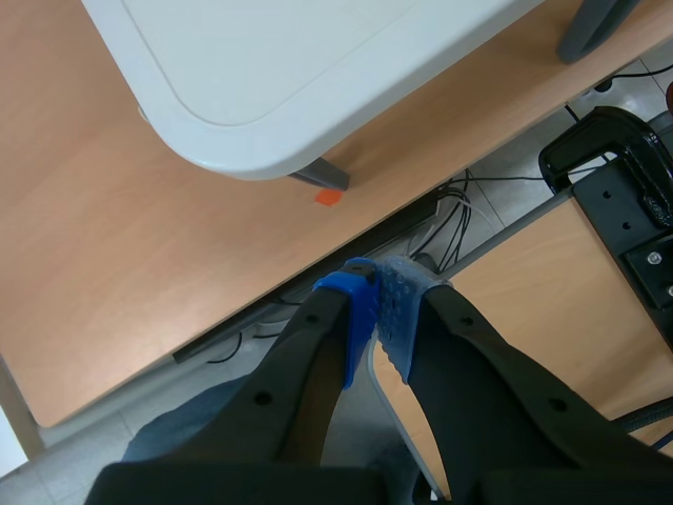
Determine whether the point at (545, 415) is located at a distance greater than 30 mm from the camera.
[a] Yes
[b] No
a
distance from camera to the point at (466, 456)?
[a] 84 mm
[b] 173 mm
a
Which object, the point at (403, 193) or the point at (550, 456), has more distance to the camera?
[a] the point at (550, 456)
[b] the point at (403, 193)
b
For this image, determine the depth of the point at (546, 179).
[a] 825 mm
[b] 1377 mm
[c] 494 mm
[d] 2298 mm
c
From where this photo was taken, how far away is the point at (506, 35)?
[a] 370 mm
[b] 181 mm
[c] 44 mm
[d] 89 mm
a
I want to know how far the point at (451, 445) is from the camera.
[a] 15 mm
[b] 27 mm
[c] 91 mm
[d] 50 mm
c
